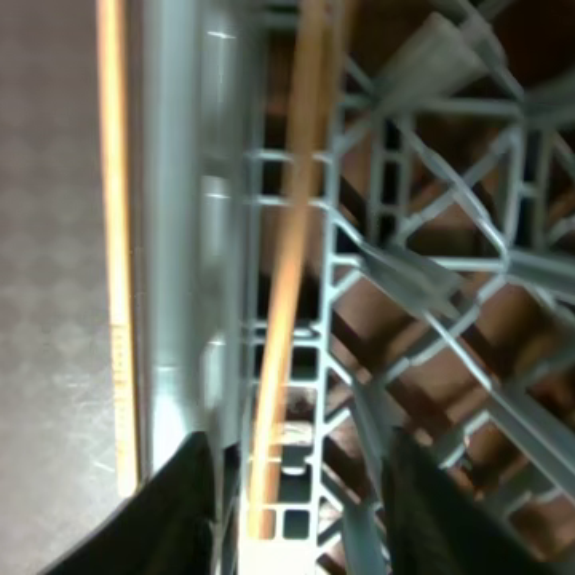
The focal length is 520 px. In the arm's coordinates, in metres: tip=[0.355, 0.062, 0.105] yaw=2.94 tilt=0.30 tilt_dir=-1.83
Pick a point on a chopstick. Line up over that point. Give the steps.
Chopstick: at (286, 288)
Going straight down, the gripper lands at: (285, 347)
Error right in the picture ≈ 0.000 m
Error up in the picture ≈ 0.021 m
Picture right, in the arm's axes = (cos(yaw), sin(yaw)) = (cos(2.94), sin(2.94)) = (-0.980, 0.200)
Picture up, in the arm's axes = (-sin(yaw), cos(yaw)) = (-0.200, -0.980)
Move = error right × picture right + error up × picture up = 0.000 × (-0.980, 0.200) + 0.021 × (-0.200, -0.980) = (-0.004, -0.021) m
New position = tip + move = (0.355, 0.062) + (-0.004, -0.021) = (0.351, 0.041) m
Distance to move = √((-0.004)² + (-0.021)²) = 0.021 m
Lined up already (within 0.02 m)? 0.021 ≥ 0.02, so no
